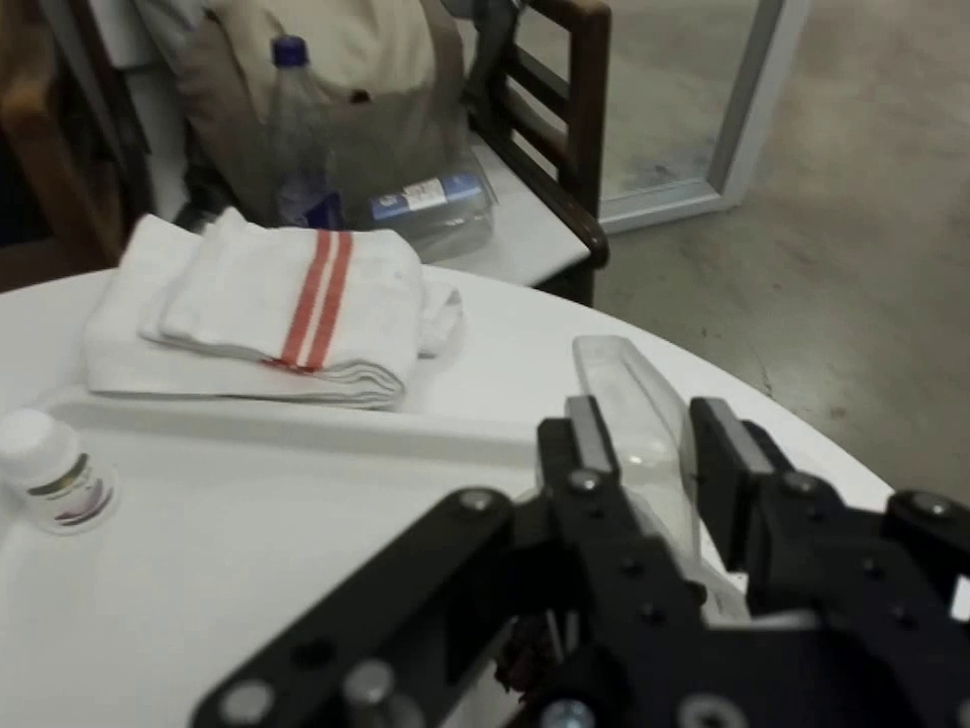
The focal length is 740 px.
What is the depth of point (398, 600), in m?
0.098
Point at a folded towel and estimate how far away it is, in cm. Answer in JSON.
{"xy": [264, 303], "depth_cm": 44.6}
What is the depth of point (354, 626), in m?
0.094
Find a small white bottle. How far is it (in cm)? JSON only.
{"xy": [58, 476], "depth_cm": 37.7}
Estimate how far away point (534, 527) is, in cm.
12.4
